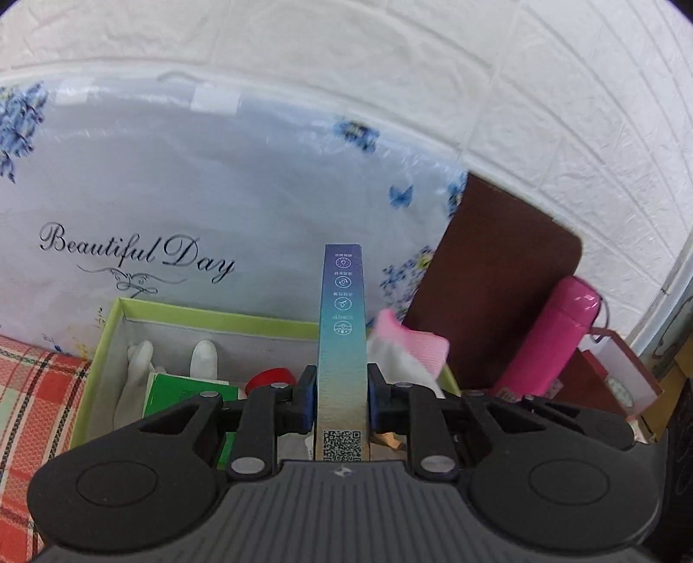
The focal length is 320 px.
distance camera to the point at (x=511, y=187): 25.7 centimeters
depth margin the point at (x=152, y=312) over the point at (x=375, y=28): 5.6 centimeters
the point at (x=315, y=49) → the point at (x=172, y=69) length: 9.6 centimeters
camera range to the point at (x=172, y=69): 15.1 centimeters
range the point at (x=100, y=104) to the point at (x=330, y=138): 15.7 centimeters
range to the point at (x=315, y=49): 16.7 centimeters
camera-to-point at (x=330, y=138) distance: 18.8 centimeters
